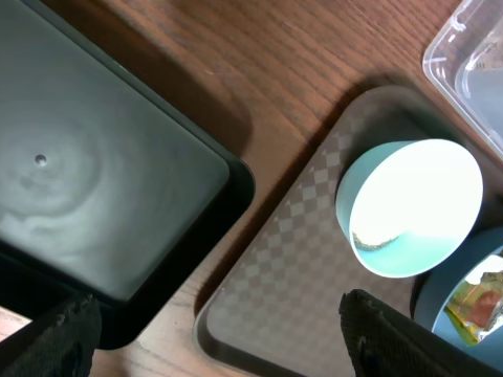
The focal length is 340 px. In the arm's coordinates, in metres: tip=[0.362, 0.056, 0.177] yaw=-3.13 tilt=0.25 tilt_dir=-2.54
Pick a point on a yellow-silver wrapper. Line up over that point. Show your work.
Yellow-silver wrapper: at (485, 300)
Going straight down, the gripper lands at: (166, 159)
Offset right in the image ≈ 0.294 m
Offset up in the image ≈ -0.138 m
Image right, in the arm's axes = (cos(yaw), sin(yaw)) = (cos(-3.13), sin(-3.13)) = (-1.000, -0.012)
Image up, in the arm's axes = (-sin(yaw), cos(yaw)) = (0.012, -1.000)
Move = offset right * image right + offset up * image up = 0.294 * (-1.000, -0.012) + (-0.138) * (0.012, -1.000) = (-0.296, 0.134) m
Target = tip + move = (0.362, 0.056) + (-0.296, 0.134) = (0.066, 0.190) m
Length of the move = sqrt((-0.296)^2 + 0.134^2) = 0.325 m
Lined up before moving (within 0.02 m)? 0.325 >= 0.02, so no
